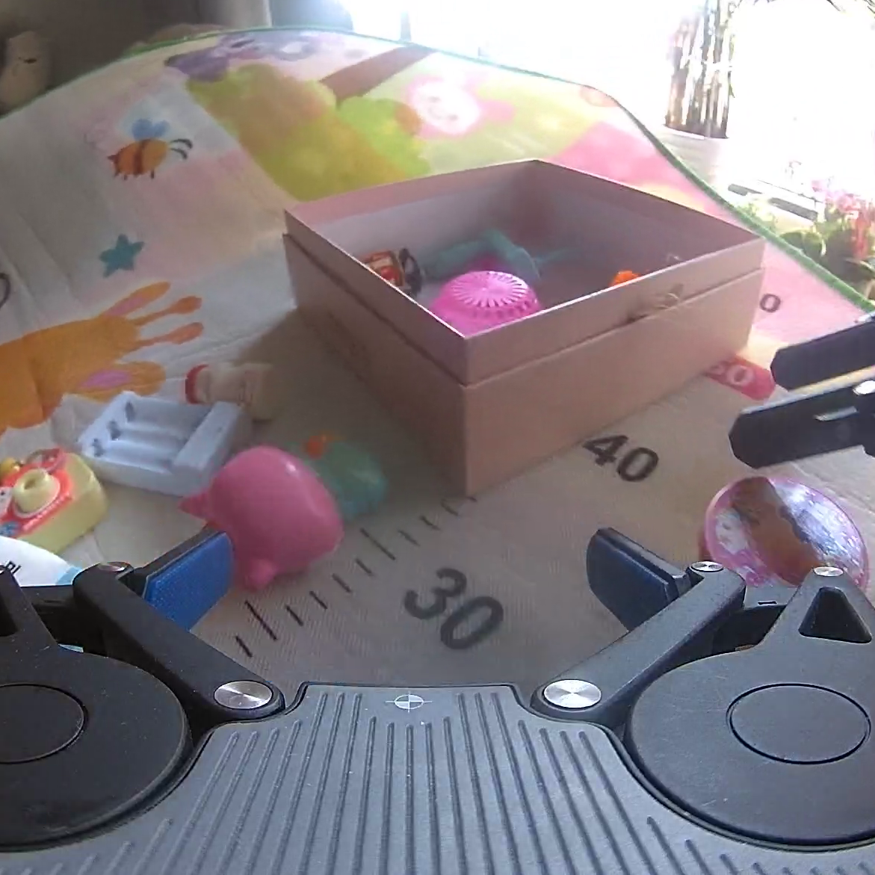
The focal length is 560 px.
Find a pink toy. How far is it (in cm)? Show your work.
Position in the image: (274, 509)
Edge pixels: (226, 463), (307, 566)
Size in pixels = √((307 − 226)² + (566 − 463)²) = 131 px
Real size ≈ 4.2 cm
Distance from the camera = focal length × real size ÷ size in pixels = 560 × 4.2 ÷ 131 = 18.0 cm
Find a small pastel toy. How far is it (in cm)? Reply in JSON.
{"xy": [45, 502], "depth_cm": 19.1}
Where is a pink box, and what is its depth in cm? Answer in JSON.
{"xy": [494, 400], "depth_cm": 19.0}
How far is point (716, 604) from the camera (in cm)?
7.8
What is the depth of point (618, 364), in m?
0.22
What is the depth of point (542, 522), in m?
0.20
